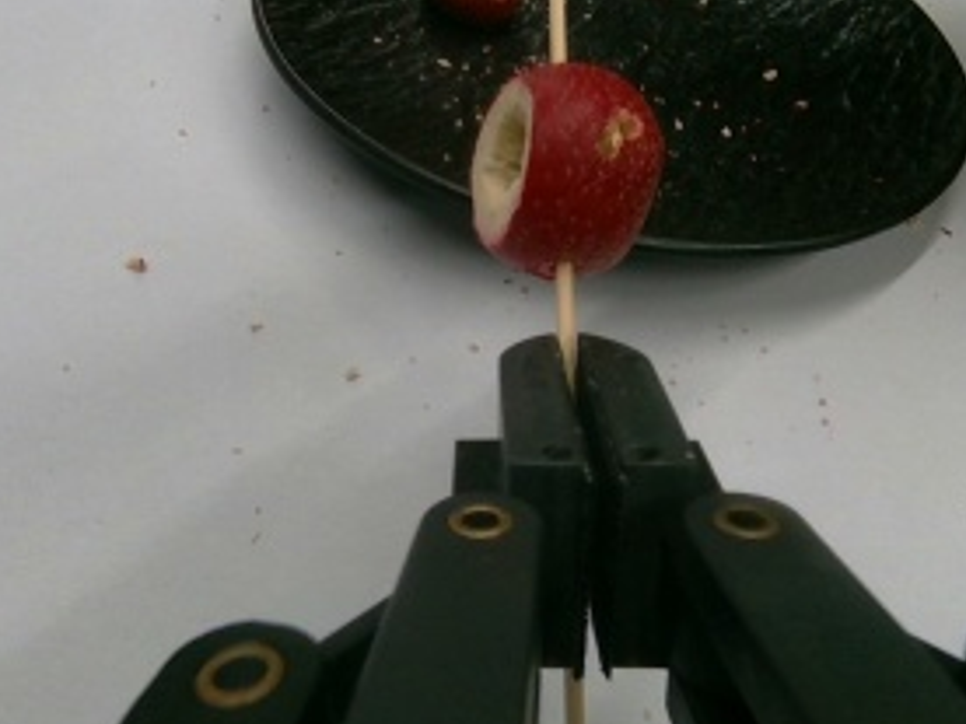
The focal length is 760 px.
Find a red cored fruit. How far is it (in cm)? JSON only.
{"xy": [568, 148], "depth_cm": 8.5}
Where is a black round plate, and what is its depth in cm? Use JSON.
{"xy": [785, 57], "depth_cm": 23.9}
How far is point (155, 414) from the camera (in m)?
0.148
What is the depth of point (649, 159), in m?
0.088
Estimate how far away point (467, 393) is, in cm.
16.0
